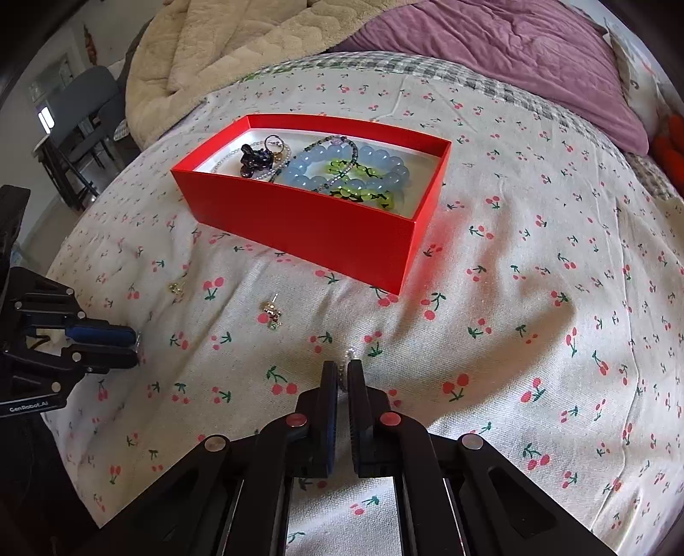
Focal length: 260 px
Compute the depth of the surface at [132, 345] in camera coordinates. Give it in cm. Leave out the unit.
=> 14.3
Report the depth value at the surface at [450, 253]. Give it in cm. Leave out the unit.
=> 15.5
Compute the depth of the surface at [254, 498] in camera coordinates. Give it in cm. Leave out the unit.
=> 4.7
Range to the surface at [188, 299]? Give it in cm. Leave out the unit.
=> 15.7
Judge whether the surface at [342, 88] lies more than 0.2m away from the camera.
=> Yes.
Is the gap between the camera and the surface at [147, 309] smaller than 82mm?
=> No.
